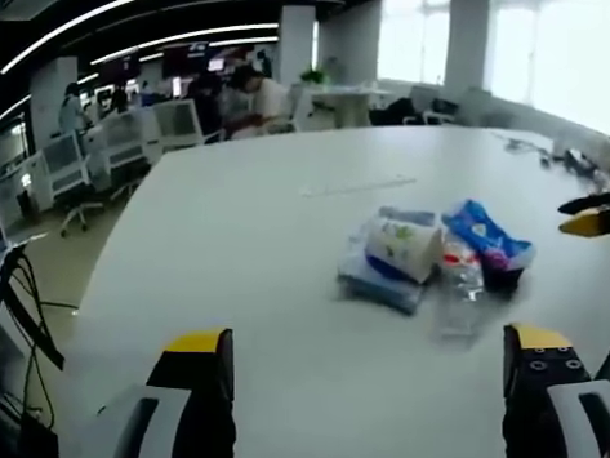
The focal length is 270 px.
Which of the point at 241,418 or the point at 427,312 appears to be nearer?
the point at 241,418

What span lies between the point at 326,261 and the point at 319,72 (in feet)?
11.791

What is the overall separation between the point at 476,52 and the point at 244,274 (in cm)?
322.4

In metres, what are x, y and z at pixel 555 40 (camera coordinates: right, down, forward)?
(2.082, -1.677, 1.176)

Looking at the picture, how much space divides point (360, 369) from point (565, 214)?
63.1 centimetres

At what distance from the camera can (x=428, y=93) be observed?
2.609m

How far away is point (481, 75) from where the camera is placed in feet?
7.017

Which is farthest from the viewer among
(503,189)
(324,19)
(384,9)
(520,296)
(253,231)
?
(324,19)

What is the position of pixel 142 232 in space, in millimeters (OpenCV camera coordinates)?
(-337, 12, 491)

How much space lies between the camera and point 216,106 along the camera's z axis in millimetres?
2031

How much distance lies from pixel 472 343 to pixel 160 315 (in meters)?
0.384

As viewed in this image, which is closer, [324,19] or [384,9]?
[384,9]

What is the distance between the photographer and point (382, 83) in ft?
13.220

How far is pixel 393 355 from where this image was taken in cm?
25.4

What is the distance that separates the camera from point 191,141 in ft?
6.684

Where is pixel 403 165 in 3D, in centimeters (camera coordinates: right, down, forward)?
(27.2, -17.8, 71.9)

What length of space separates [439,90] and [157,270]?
11.726ft

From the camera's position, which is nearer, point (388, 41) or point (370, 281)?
point (370, 281)

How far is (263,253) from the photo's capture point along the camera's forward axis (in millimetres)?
422

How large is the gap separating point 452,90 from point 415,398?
343.4 centimetres

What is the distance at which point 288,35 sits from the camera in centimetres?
473.0

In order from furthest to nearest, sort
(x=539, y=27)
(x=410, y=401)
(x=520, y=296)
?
(x=539, y=27) > (x=520, y=296) > (x=410, y=401)

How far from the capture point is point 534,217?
0.448m
